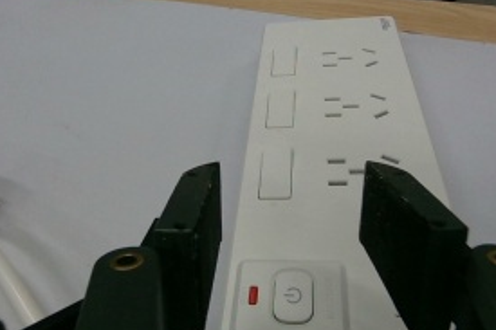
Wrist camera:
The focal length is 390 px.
1. To end up at the white power strip, does the power button have to move farther from the camera or closer to it?
farther
2. Does the white power strip need to move down or up in the image so that it reaches the power button?
down
3. Estimate the width of the power button: is it above 30 mm?
No
4. Considering only horizontal position, should the white power strip be moved right or left to be centred in the frame?
left
